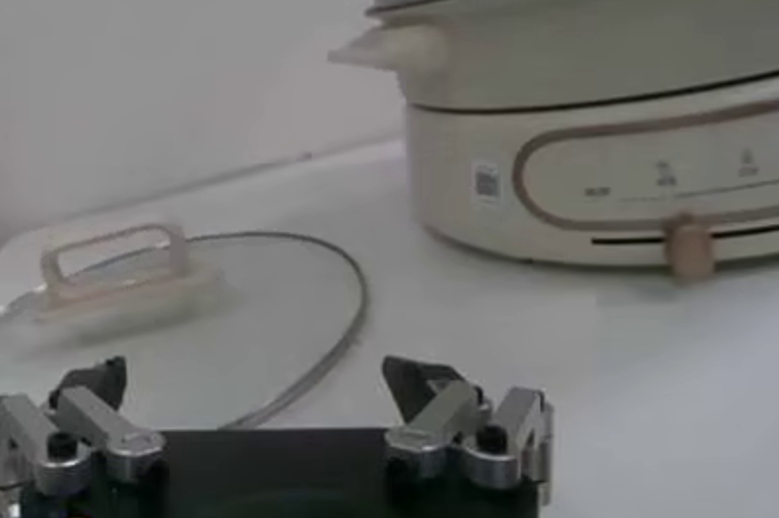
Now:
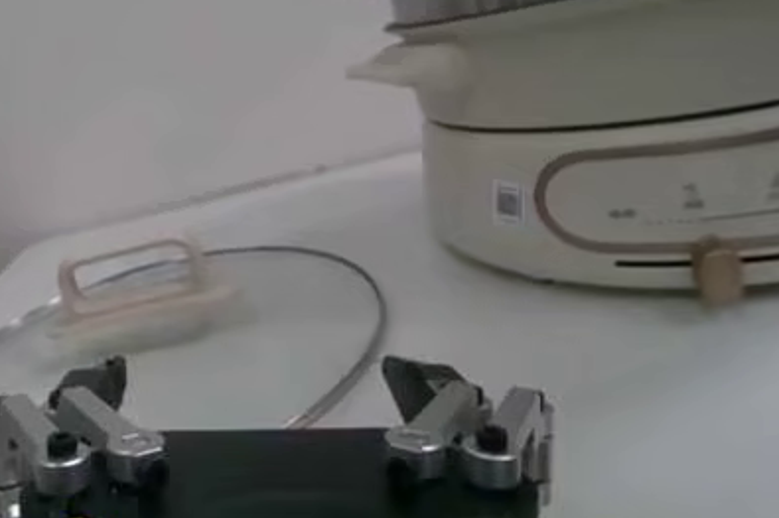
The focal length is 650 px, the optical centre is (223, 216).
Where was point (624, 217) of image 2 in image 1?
[599, 195]
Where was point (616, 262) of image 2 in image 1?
[592, 240]
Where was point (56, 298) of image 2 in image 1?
[42, 285]
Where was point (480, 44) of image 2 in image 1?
[458, 25]
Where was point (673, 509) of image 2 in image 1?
[642, 476]
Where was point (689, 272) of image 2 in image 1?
[662, 249]
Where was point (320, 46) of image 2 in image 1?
[305, 32]
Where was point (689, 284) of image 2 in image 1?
[662, 261]
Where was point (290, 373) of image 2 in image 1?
[272, 354]
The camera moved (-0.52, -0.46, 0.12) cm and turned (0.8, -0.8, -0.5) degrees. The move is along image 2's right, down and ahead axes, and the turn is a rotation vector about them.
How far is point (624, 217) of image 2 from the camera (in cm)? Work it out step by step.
Same point in image 1: (599, 195)
Lens distortion: small
With the camera's turn undone = (599, 195) rotated by (-0.8, 0.8, 0.5) degrees = (611, 207)
Disparity in x = 611 - 624 = -13 px
Pixels from centre = 611 - 223 = 388 px
Depth = (focal length · move right - pixels from centre · move ahead) / disparity = (650 · (-0.52) - 388 · 0.12) / (-13) = (-338 - 46.56) / (-13) = -384.56 / (-13) = 29.6 cm
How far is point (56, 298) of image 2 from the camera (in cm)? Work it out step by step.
Same point in image 1: (42, 285)
Lens distortion: small
With the camera's turn undone = (42, 285) rotated by (-0.8, 0.8, 0.5) degrees = (51, 292)
Disparity in y = 292 - 298 = -6 px, too small to triangulate
Estimated depth ≈ 54.7 cm
